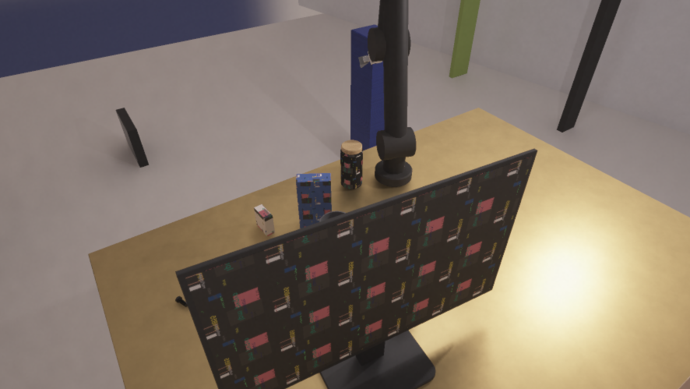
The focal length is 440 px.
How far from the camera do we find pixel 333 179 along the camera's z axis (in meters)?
1.44

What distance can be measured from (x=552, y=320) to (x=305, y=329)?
2.043 ft

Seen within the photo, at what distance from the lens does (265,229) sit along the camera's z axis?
1.21m

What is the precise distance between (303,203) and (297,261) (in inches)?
22.57

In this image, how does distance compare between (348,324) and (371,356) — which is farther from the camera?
(371,356)

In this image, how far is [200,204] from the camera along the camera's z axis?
2775 millimetres

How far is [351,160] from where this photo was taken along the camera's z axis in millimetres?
1319

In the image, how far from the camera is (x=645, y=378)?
901mm

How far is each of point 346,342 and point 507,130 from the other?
119.1 cm

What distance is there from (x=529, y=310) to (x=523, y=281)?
8.8 centimetres

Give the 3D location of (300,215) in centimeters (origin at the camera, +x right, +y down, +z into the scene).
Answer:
(-12.5, 5.9, 121.1)

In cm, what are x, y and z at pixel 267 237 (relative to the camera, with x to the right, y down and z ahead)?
(-21.9, 12.1, 122.6)

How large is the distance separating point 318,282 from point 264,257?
11.9cm

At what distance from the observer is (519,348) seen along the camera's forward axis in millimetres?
956

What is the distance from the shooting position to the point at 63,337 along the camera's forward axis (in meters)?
2.03

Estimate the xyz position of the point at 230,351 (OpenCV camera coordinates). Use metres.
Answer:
(-0.175, 0.238, 0.662)

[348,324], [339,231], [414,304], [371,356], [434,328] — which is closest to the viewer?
[339,231]

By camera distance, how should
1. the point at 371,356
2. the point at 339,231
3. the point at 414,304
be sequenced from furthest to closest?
the point at 371,356 > the point at 414,304 > the point at 339,231

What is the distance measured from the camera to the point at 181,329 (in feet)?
3.26

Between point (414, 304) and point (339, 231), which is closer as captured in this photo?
point (339, 231)

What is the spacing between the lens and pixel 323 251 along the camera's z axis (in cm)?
63.2

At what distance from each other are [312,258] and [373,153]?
966mm
